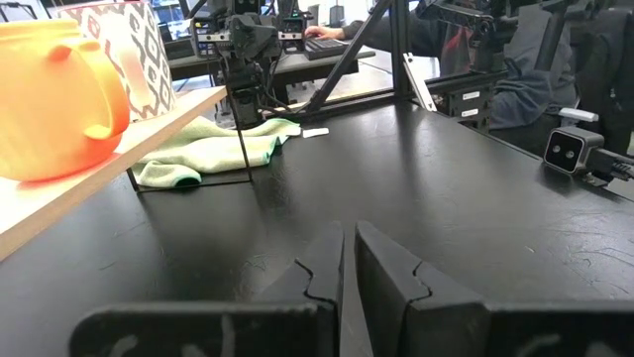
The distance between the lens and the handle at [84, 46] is 18 centimetres.
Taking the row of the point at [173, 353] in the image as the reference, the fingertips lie above it.
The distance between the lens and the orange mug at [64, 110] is 19 centimetres.
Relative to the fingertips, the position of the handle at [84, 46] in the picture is higher.
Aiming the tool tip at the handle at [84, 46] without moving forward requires 14 centimetres left and 7 centimetres up.
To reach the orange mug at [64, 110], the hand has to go left.
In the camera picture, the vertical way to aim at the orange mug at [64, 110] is up.
